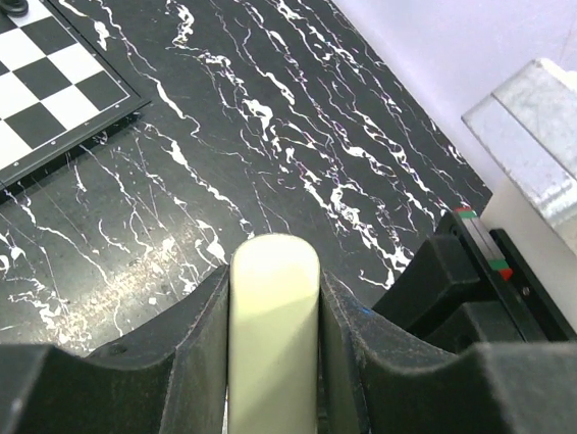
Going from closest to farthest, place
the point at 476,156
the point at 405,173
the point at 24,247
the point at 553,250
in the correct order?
the point at 553,250
the point at 24,247
the point at 405,173
the point at 476,156

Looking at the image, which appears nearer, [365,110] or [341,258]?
[341,258]

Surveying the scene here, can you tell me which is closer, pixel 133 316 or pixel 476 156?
pixel 133 316

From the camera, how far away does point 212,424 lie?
0.097m

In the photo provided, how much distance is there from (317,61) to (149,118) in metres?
0.265

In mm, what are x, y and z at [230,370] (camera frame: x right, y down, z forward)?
(-18, 47, 120)

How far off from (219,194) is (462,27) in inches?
16.70

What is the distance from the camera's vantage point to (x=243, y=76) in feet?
1.637

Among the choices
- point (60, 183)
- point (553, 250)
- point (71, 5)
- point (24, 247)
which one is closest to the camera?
point (553, 250)

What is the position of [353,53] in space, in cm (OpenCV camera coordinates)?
(9.7, -24.6, 61.0)

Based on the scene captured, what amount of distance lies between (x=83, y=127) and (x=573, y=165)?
1.253ft

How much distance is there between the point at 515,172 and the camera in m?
0.093

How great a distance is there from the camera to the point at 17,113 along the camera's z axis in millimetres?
342

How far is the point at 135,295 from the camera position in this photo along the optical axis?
354 mm

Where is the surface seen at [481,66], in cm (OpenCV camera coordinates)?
(27.7, -21.5, 58.1)

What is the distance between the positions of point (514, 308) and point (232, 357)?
0.284 ft

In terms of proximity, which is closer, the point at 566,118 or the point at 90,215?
the point at 566,118

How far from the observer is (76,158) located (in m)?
0.373

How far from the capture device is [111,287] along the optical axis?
34.7 cm

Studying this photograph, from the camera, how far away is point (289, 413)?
0.397 ft

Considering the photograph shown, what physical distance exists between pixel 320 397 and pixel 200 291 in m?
0.058

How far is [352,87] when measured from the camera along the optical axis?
1.912ft

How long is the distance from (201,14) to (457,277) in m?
0.492
